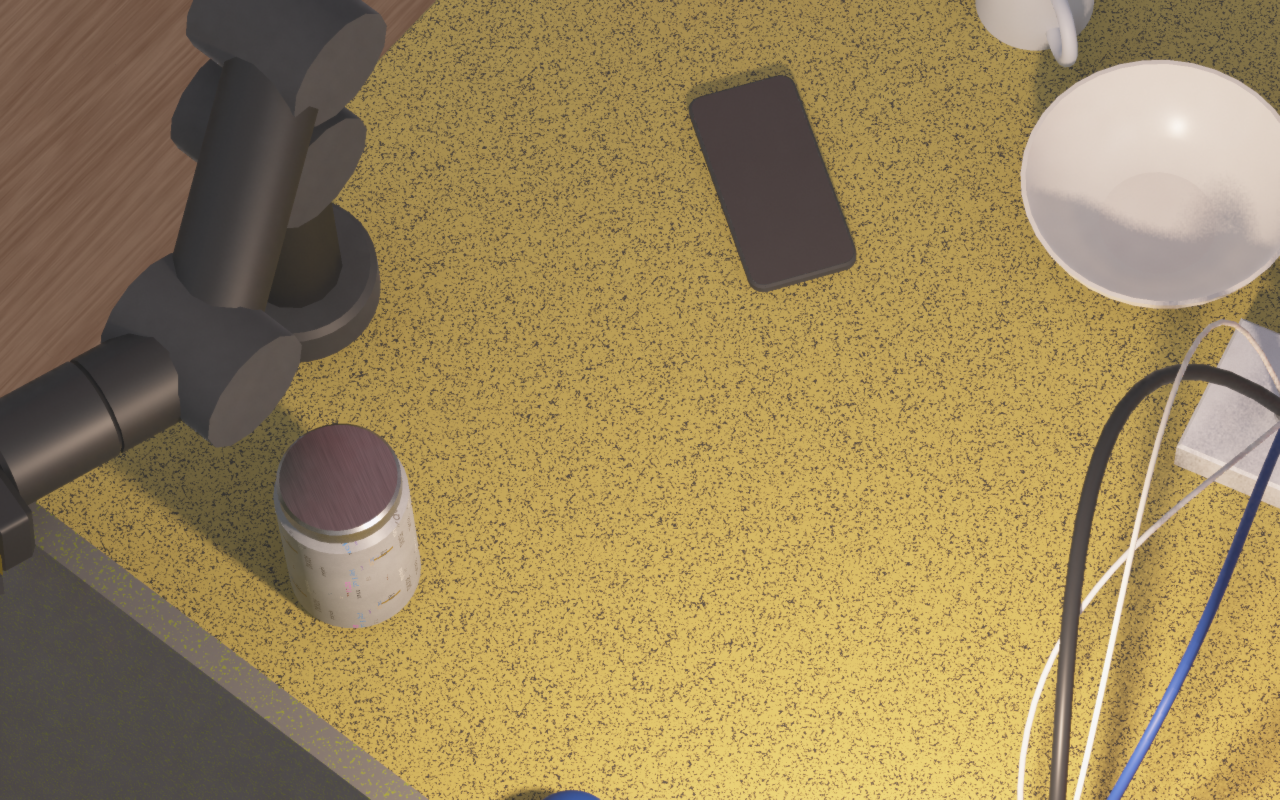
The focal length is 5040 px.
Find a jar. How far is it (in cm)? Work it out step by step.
Position in the image: (347, 526)
Edge pixels: (281, 536), (412, 515)
Size in pixels = √((412 − 281)² + (536 − 515)²) = 133 px
True size ≈ 7.8 cm
Depth = focal length × true size ÷ size in pixels = 5040 × 7.8 ÷ 133 = 295.6 cm
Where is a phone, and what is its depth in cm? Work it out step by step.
Position in the image: (772, 183)
Edge pixels: (720, 201), (824, 164)
Size in pixels = √((824 − 720)² + (201 − 164)²) = 110 px
True size ≈ 7.0 cm
Depth = focal length × true size ÷ size in pixels = 5040 × 7.0 ÷ 110 = 320.7 cm
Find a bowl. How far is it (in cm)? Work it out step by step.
Position in the image: (1157, 183)
Edge pixels: (1150, 60), (1150, 307)
Size in pixels = 307 − 60 = 247 px
True size ≈ 16.0 cm
Depth = focal length × true size ÷ size in pixels = 5040 × 16.0 ÷ 247 = 326.5 cm
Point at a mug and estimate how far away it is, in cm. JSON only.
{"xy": [1038, 24], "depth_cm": 318.4}
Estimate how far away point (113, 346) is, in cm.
286.7
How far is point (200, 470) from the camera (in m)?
3.09
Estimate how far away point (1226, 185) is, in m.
3.15
